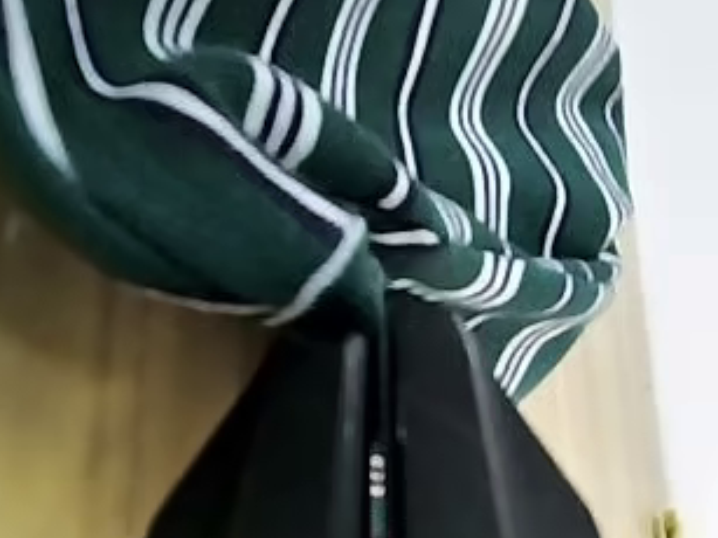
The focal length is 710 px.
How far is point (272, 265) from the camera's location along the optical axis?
0.080 meters

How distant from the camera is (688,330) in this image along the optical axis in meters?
0.610

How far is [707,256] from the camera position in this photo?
61.7 cm

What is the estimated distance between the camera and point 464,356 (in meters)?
0.075

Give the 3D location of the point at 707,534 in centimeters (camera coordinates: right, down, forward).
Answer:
(27.4, 21.0, 59.1)

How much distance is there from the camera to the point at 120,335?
0.100 m

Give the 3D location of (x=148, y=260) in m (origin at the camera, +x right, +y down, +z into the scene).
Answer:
(-0.025, -0.001, 0.081)

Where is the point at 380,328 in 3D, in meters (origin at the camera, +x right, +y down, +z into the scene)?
(0.002, 0.007, 0.078)

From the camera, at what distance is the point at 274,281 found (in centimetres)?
8.0

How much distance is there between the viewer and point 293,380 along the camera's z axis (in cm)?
7.1

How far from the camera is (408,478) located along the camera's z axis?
6.4 cm

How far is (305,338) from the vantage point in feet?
0.253

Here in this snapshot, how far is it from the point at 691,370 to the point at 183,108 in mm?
607
